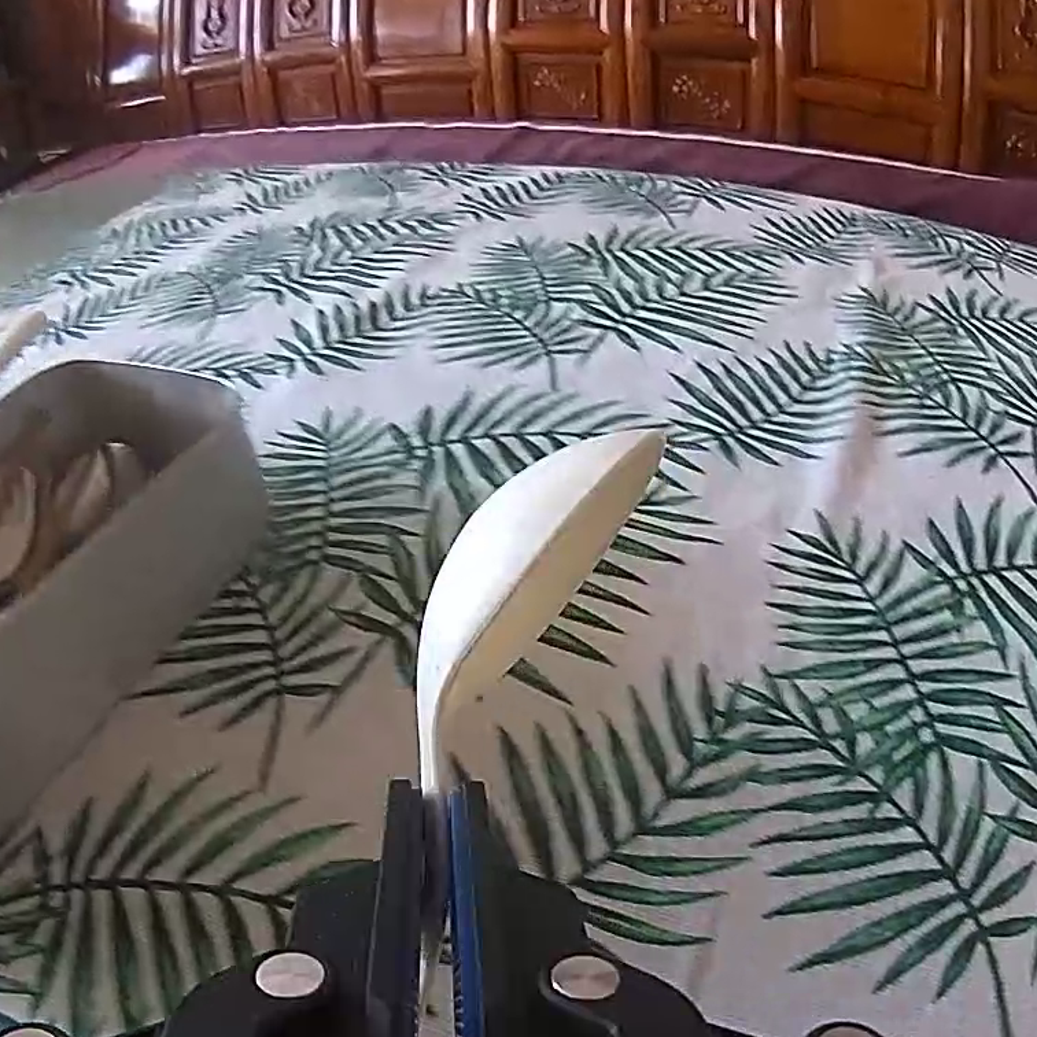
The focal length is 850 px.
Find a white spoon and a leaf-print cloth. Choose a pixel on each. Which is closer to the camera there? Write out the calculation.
White spoon: pixel (549, 521), depth ≈ 12.6 cm
Leaf-print cloth: pixel (1006, 694), depth ≈ 21.0 cm
Comparison: 12.6 < 21.0
Closer to the camera: white spoon
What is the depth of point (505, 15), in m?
1.085
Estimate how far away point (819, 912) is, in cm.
17.7
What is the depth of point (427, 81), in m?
1.210
